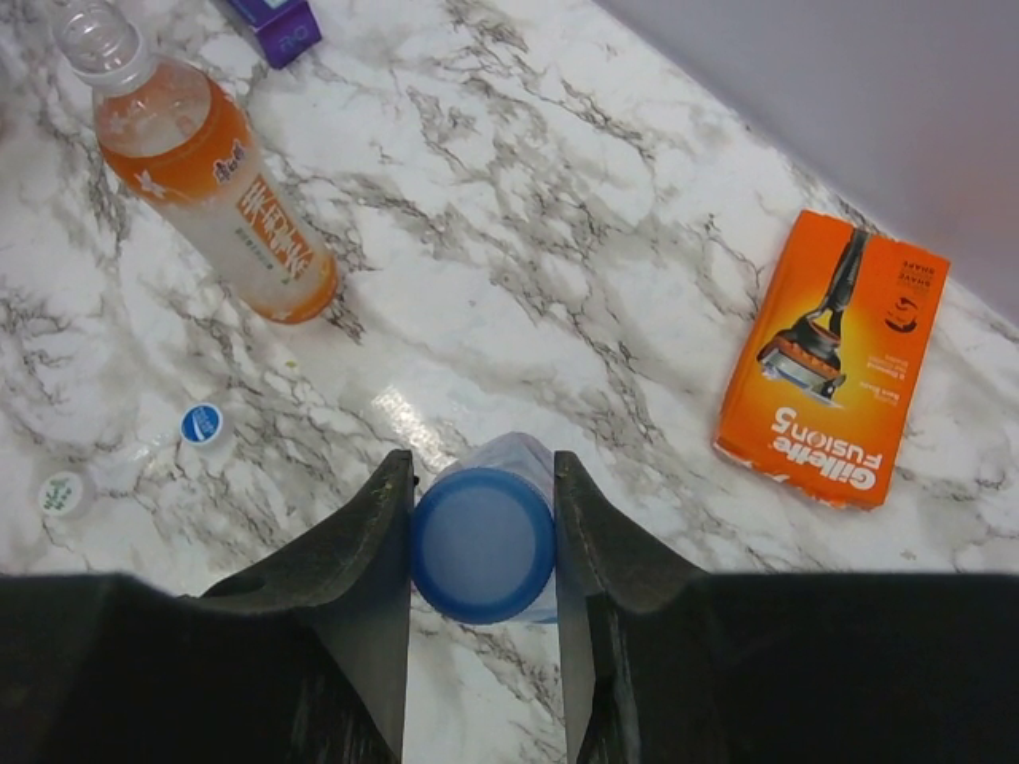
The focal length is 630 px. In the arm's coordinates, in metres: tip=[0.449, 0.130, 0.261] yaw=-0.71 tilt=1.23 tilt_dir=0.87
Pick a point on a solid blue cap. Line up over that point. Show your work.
Solid blue cap: at (481, 549)
Going straight down, the gripper lands at: (488, 467)
Gap right in the image ≈ 0.000 m
Gap up in the image ≈ -0.021 m
Image right, in the arm's axes = (cos(yaw), sin(yaw)) = (cos(-0.71), sin(-0.71)) = (0.758, -0.652)
Image up, in the arm's axes = (-sin(yaw), cos(yaw)) = (0.652, 0.758)
Move = gap right × image right + gap up × image up = 0.000 × (0.758, -0.652) + (-0.021) × (0.652, 0.758) = (-0.014, -0.016) m
Goal = tip + move = (0.449, 0.130) + (-0.014, -0.016) = (0.435, 0.114) m
Length of the move = √((-0.014)² + (-0.016)²) = 0.021 m
Already lined up (within 0.02 m)? 0.021 ≥ 0.02, so no
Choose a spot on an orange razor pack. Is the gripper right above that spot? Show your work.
Orange razor pack: at (831, 358)
Going straight down, the gripper lands at: (488, 467)
Gap right in the image ≈ 0.198 m
Gap up in the image ≈ 0.116 m
Image right, in the arm's axes = (cos(yaw), sin(yaw)) = (cos(-0.71), sin(-0.71)) = (0.758, -0.652)
Image up, in the arm's axes = (-sin(yaw), cos(yaw)) = (0.652, 0.758)
Move = gap right × image right + gap up × image up = 0.198 × (0.758, -0.652) + 0.116 × (0.652, 0.758) = (0.226, -0.041) m
Goal = tip + move = (0.449, 0.130) + (0.226, -0.041) = (0.675, 0.089) m
Length of the move = √(0.226² + (-0.041)²) = 0.230 m
Lined up (within 0.02 m)? 0.230 ≥ 0.02, so no
